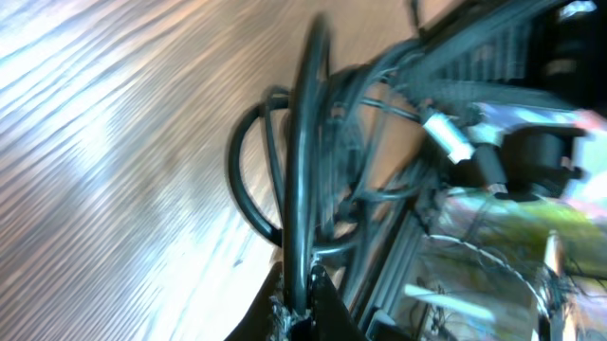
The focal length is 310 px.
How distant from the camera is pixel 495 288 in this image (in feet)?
4.541

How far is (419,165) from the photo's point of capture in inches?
16.84

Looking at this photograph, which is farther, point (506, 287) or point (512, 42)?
point (506, 287)

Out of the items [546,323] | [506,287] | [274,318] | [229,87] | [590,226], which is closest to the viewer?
[274,318]

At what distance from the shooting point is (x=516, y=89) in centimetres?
13.5

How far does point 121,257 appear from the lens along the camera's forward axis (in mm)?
197

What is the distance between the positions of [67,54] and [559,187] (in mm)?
430

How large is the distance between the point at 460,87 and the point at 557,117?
28.7 cm

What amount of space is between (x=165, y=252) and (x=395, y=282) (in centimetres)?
28.1

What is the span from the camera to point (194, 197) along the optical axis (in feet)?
0.748

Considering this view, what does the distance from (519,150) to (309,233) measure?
0.359 m

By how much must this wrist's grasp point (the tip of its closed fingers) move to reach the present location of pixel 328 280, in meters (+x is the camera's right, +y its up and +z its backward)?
(0.007, 0.005, 0.015)

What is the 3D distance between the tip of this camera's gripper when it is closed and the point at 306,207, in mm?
27

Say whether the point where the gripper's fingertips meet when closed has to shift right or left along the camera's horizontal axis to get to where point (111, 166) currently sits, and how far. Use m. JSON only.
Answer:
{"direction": "left", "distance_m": 0.119}

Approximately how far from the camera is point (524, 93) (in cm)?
13.5

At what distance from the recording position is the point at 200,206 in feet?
0.758

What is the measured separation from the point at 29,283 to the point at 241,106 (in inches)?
6.80

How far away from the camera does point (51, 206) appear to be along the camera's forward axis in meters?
0.172

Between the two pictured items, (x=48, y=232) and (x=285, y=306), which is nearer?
(x=285, y=306)

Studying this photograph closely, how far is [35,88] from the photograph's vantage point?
0.165 m

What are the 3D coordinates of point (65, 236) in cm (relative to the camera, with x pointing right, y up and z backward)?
(-13.8, -3.8, -17.7)

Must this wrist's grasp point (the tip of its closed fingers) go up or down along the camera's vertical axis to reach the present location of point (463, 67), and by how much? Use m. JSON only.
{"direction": "up", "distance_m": 0.079}

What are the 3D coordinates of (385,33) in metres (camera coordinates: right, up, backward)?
(0.100, 0.171, -0.380)

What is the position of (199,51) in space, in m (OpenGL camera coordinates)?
(-0.077, 0.088, -0.225)

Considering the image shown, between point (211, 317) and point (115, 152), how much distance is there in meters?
0.143

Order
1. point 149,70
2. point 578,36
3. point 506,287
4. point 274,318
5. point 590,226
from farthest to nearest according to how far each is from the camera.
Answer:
point 506,287 > point 590,226 > point 149,70 > point 578,36 > point 274,318
